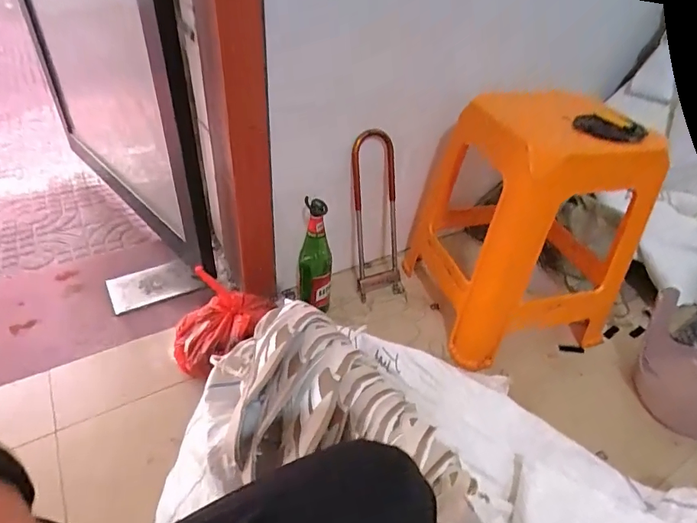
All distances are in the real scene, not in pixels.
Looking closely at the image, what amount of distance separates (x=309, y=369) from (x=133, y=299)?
555 millimetres

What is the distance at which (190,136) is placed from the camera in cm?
83.6

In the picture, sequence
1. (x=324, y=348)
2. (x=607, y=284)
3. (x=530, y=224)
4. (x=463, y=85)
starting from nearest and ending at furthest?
(x=324, y=348) → (x=530, y=224) → (x=607, y=284) → (x=463, y=85)

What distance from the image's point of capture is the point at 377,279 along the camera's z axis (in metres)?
1.058

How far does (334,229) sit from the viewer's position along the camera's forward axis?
3.391 ft

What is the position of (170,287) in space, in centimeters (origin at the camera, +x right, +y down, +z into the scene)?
(-39.9, 5.7, 99.2)

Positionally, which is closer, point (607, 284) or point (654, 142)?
point (654, 142)

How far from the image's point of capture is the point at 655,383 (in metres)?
0.875

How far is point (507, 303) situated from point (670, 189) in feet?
1.947

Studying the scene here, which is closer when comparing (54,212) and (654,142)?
(654,142)

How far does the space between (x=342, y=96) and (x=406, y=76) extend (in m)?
0.138

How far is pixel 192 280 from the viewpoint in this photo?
1007mm

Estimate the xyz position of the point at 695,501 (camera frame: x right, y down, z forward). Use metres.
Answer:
(0.517, 0.356, 0.657)

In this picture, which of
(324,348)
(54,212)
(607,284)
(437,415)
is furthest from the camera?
(54,212)

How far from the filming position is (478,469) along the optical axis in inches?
26.72

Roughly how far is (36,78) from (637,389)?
1981 millimetres

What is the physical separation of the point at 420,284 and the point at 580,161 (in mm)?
464

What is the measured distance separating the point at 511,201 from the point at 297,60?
16.55 inches

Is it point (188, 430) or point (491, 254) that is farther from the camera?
point (491, 254)

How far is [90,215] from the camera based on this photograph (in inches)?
48.22

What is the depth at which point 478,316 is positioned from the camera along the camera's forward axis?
90.0cm

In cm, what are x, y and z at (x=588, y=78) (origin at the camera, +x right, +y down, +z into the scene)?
(69.3, -52.9, 127.8)

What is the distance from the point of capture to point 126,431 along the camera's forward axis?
0.759 m
